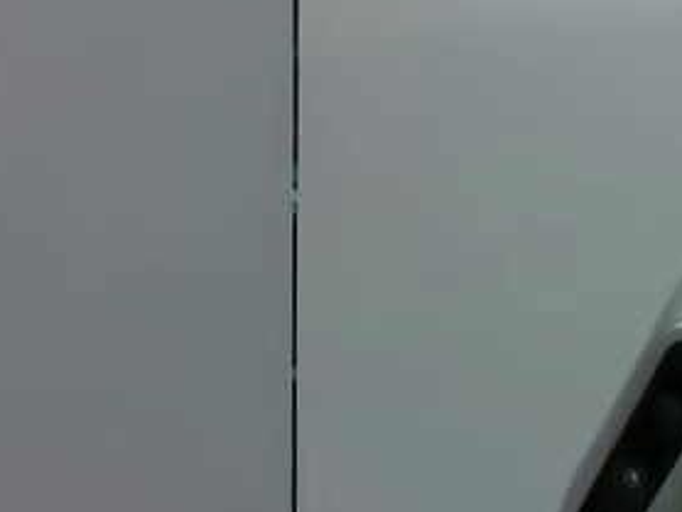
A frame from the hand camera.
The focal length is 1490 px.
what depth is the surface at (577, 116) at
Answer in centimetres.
Approximately 84.5 cm.
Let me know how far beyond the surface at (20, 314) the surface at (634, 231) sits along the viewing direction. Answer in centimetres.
Approximately 12.2 cm.
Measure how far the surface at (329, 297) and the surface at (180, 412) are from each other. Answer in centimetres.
Approximately 13.3 cm.
